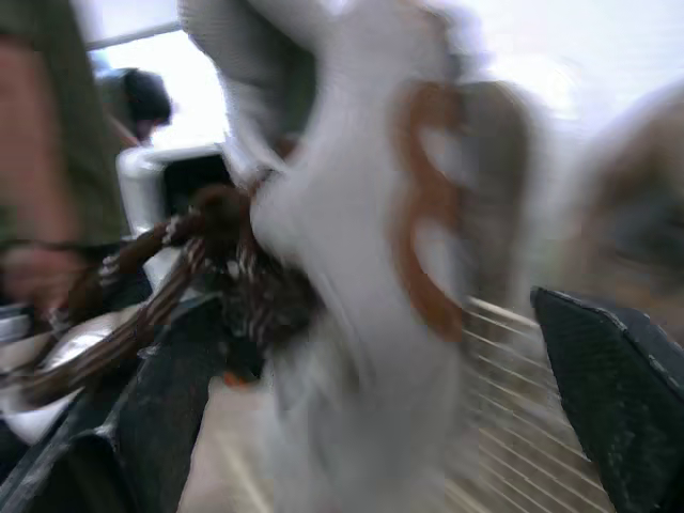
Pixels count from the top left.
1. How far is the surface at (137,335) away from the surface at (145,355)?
~0.008 metres
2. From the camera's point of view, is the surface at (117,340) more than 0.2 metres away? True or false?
false
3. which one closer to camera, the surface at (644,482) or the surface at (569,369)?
the surface at (644,482)
